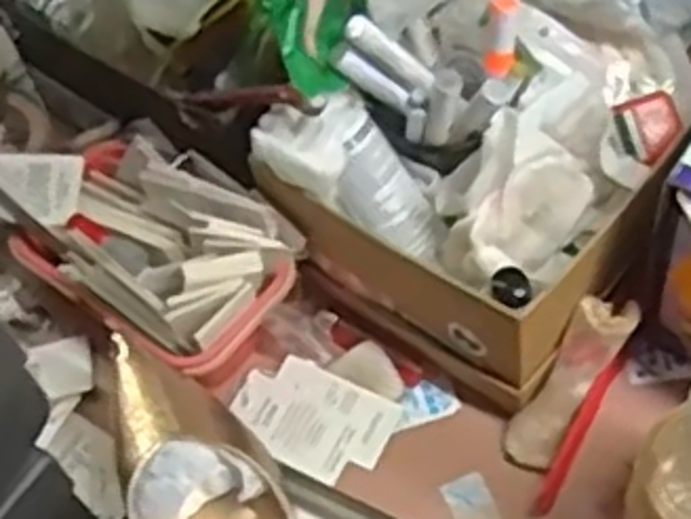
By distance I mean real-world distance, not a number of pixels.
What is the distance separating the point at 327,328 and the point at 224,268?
9.6cm

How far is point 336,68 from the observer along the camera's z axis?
2.182 ft

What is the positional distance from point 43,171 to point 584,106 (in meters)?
0.322

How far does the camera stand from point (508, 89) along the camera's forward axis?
664 millimetres

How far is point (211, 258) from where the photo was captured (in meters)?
0.665

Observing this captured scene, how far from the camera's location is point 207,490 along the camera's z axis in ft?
2.045

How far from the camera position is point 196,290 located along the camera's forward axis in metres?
0.666

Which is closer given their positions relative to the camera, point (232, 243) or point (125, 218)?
point (232, 243)

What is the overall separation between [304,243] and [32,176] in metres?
0.172

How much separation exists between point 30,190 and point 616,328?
0.355 m

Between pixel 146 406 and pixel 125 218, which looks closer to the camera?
pixel 146 406

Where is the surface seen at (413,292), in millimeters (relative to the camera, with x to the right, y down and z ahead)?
(39, 19, 692)

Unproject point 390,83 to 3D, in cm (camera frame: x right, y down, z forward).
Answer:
(2.6, -9.6, 67.3)

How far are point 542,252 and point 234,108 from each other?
0.630 feet

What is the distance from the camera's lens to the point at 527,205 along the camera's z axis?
67.7 centimetres

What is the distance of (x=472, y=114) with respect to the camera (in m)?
0.663

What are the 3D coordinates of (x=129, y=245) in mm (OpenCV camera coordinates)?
(-124, -7, 713)

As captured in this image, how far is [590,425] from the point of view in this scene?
2.201 ft

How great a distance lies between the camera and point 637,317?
0.647m

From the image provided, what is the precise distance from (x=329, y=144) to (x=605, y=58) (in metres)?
0.201
